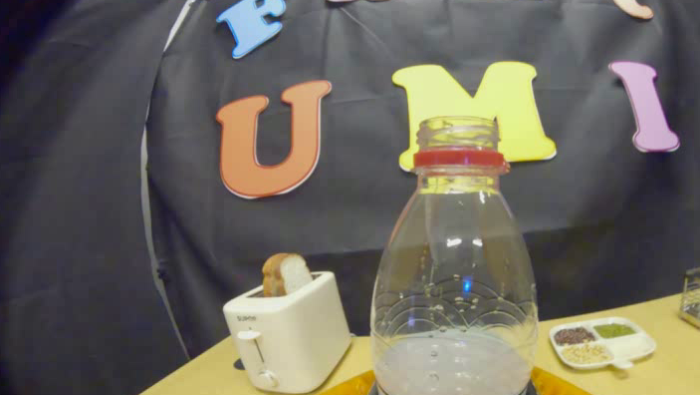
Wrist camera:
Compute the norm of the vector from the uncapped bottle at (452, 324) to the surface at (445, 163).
56 mm

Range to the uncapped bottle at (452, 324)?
85 mm

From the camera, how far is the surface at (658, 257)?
504 mm

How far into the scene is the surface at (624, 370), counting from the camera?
249 mm

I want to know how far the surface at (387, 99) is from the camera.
720 mm

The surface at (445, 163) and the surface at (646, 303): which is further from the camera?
the surface at (646, 303)

